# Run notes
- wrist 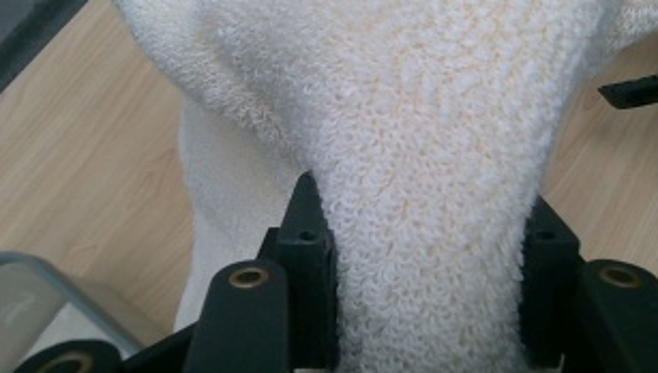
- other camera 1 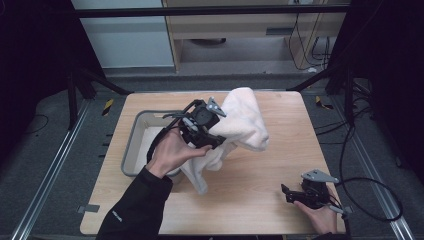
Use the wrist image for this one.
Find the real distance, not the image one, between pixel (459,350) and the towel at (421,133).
approximately 3.3 cm

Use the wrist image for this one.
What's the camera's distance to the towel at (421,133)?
approximately 7.2 cm

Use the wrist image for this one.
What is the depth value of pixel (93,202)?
approximately 40.5 cm

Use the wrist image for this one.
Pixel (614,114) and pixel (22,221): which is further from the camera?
pixel (22,221)

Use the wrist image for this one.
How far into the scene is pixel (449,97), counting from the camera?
approximately 7.1 cm

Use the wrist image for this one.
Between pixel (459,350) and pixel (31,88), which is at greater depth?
pixel (31,88)

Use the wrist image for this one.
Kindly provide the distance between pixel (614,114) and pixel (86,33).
approximately 48.6 cm

